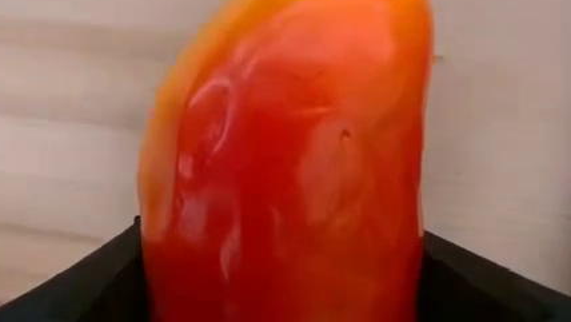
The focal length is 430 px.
The distance between the lens and the red-orange fruit at pixel (288, 183) is 0.072 metres.
As for the point at (474, 139) and the point at (302, 50), the farther away is the point at (474, 139).
From the camera's viewpoint, the farther of the point at (447, 72) and the point at (319, 265) is the point at (447, 72).
Along the camera's viewing axis, the point at (472, 42) is 0.126 metres out.
Looking through the camera, the point at (246, 225) is about 0.072 metres away.
The distance between the lens and the point at (102, 279) is 0.068 metres.
The actual distance between the point at (472, 42) and the red-orange fruit at pixel (288, 183) is close to 0.083 metres.
